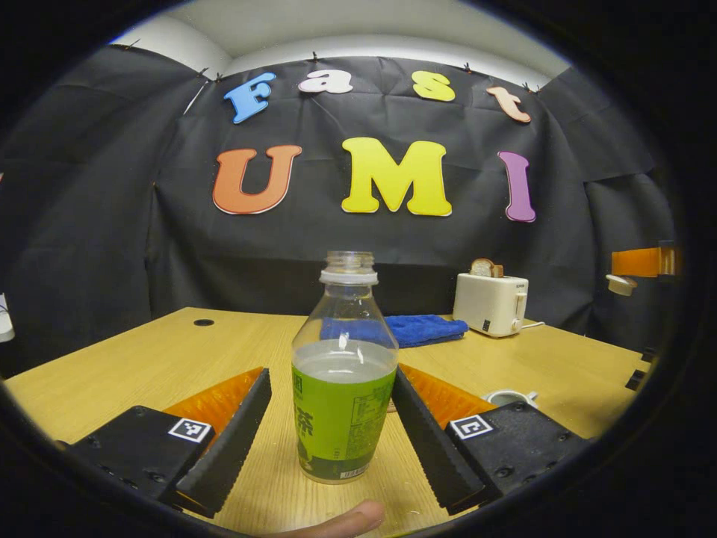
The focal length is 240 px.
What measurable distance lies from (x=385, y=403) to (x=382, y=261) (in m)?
0.54

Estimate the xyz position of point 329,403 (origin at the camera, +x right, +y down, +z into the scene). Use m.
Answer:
(-0.012, 0.078, 0.102)

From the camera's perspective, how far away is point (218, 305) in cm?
61.7

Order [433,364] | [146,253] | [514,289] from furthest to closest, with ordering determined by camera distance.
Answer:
[146,253], [514,289], [433,364]

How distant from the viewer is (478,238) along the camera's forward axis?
2.174 feet

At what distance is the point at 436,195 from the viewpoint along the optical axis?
2.145ft

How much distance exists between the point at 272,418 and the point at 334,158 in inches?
28.30

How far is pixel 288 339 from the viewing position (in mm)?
438

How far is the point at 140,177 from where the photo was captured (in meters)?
0.45

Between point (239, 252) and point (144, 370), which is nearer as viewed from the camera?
point (144, 370)

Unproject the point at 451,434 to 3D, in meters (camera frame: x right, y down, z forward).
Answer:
(0.041, 0.074, 0.067)

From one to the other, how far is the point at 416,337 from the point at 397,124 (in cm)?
72.4

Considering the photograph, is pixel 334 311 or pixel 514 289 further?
pixel 514 289

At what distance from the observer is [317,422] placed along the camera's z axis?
10.4 centimetres

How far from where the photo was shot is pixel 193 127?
1.855ft

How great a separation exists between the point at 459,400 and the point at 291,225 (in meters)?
0.62

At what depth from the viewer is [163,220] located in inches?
21.96
